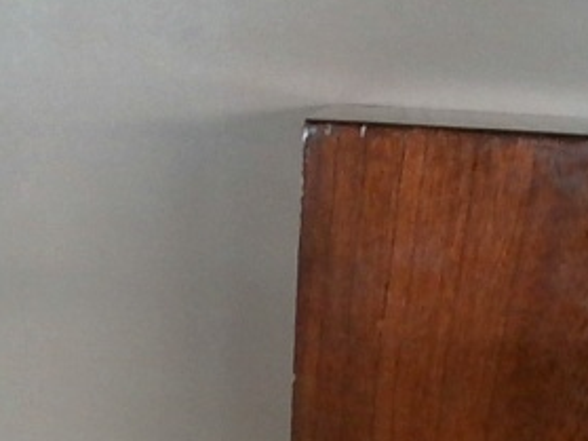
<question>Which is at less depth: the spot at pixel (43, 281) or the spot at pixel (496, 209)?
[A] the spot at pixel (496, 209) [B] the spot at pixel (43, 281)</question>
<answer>A</answer>
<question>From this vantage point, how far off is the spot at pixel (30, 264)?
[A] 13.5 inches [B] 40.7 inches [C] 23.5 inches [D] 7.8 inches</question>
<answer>C</answer>
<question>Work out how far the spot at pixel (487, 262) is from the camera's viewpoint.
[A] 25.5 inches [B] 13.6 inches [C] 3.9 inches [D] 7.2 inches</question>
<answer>B</answer>
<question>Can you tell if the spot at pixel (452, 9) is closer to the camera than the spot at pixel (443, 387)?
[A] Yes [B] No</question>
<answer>B</answer>
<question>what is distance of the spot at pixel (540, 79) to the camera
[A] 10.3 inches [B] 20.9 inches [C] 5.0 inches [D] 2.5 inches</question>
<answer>B</answer>
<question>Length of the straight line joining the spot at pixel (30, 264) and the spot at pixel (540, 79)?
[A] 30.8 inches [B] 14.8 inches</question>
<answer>B</answer>
